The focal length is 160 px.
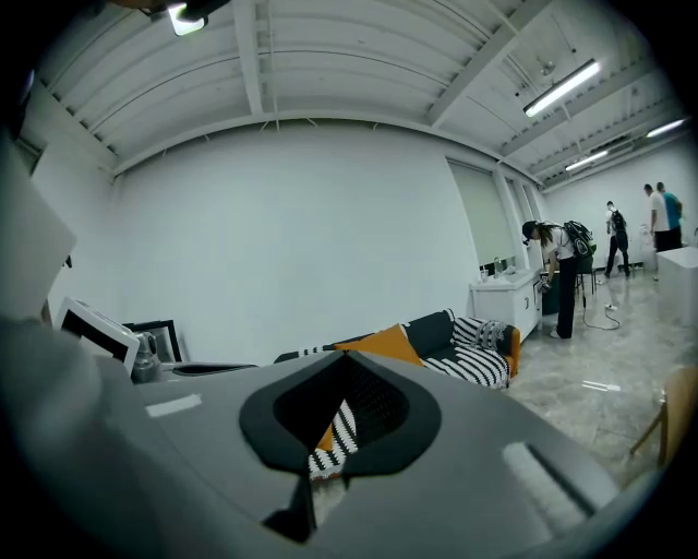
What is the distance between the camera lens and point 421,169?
153.1 centimetres

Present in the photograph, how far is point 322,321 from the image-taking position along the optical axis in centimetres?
119.2

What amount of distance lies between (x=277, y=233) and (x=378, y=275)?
2.811ft

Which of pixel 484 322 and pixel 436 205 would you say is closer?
pixel 484 322

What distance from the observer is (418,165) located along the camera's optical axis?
1527 millimetres

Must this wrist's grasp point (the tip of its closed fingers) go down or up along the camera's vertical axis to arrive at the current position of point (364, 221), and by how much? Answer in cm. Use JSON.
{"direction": "up", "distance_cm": 51.2}

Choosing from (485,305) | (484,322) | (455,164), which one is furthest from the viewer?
(455,164)

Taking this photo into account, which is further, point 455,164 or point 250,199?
point 455,164

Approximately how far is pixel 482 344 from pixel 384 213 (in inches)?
52.79

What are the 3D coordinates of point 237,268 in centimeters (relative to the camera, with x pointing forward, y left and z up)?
(108.5, 82.4, 6.1)

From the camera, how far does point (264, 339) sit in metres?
1.092

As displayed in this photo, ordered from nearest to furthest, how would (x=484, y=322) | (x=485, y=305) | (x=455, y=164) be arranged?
1. (x=484, y=322)
2. (x=485, y=305)
3. (x=455, y=164)

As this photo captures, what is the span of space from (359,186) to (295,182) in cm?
55.2

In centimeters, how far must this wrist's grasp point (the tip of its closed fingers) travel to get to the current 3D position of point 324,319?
113.5

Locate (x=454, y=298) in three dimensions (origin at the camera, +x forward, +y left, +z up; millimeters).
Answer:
(1475, -1051, -222)

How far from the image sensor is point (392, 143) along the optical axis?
58.38 inches

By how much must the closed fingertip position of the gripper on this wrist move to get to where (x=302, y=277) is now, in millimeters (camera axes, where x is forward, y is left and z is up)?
(1080, 331, 42)

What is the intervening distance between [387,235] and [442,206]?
785mm

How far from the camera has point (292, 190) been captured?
1.217 meters

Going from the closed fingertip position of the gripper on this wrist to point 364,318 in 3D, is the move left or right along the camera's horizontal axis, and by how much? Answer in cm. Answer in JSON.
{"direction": "right", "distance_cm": 13.3}

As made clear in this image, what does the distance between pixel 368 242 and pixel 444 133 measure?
6.064 ft

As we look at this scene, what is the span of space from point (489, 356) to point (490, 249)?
5.729 feet

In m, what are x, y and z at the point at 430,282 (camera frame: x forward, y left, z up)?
(1.422, -0.747, -0.054)

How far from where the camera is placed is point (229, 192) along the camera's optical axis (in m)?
1.100

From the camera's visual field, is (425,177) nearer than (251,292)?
No

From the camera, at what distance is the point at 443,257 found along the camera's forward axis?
148.0 centimetres

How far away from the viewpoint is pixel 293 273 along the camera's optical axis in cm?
117.5
